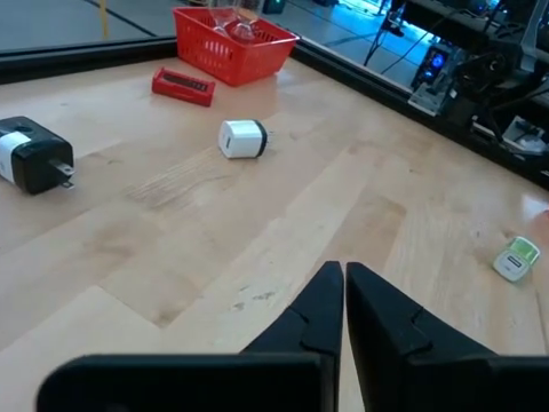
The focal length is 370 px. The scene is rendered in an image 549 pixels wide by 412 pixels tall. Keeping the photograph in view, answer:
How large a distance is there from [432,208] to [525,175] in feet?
0.936

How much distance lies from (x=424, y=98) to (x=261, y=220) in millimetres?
479

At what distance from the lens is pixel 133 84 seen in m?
0.399

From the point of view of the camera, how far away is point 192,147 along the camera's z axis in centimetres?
34.0

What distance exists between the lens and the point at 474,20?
0.862 metres

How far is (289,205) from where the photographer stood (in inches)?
12.42

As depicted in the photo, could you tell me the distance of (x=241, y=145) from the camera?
13.17 inches

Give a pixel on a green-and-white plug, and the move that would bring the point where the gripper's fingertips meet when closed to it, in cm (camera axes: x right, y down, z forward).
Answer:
(517, 256), offset (19.8, 2.6, 20.4)

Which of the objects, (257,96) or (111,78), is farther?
(257,96)

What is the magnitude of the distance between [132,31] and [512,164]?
2899 mm

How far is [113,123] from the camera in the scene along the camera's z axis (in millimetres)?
332

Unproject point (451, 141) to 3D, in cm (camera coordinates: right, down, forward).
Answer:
(28.4, -10.4, 57.2)

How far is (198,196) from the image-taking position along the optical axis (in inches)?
11.44

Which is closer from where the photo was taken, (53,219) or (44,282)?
(44,282)

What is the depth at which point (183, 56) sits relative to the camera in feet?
1.583

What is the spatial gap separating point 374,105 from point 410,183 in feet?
0.731

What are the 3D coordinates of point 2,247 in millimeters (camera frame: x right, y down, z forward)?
(-145, 22, 211)
